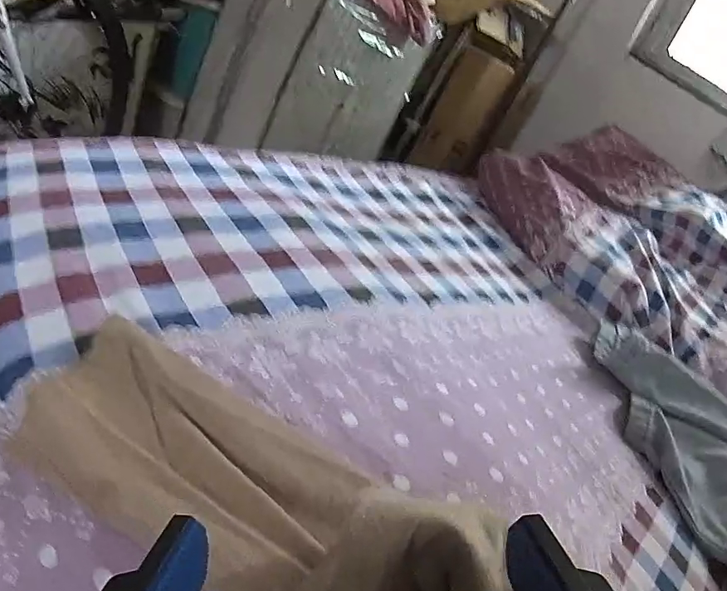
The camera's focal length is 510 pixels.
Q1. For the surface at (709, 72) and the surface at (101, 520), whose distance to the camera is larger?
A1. surface at (709, 72)

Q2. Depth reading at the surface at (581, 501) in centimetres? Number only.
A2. 31.1

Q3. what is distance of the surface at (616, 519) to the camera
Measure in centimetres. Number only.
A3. 31.8

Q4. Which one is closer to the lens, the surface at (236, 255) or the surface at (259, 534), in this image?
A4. surface at (259, 534)

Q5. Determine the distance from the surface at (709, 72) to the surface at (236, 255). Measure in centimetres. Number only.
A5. 143.7

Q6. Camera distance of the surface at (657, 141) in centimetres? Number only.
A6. 117.9

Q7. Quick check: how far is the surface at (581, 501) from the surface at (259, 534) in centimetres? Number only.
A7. 23.9

